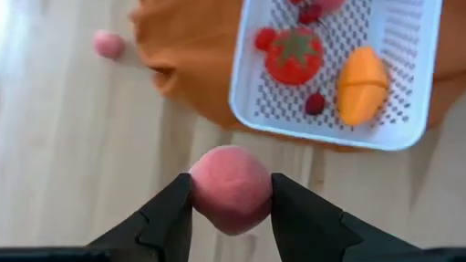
**Question:** A snug case is made for the red tomato near <295, 57> and another for the pink ball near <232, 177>. Which case should the gripper reach for to store the red tomato near <295, 57>, the bigger box or the smaller box?
A) the smaller box B) the bigger box
**Answer:** B

**Question:** To photograph it on a seamless paper sweep, which of the pink ball or the red tomato near <295, 57> would need the shorter sheet?
A) the red tomato B) the pink ball
**Answer:** B

**Question:** If the picture loses rows of pixels from its bottom, does the red tomato near <295, 57> outlast the pink ball?
A) yes B) no
**Answer:** A

**Question:** Compared with the red tomato near <295, 57>, does the pink ball need the focus ring turned more toward infinity?
A) no B) yes
**Answer:** A

**Question:** Taking image rows numbered from the bottom, is the row of the pink ball minus the row of the red tomato near <295, 57> positive or negative?
A) positive B) negative
**Answer:** B

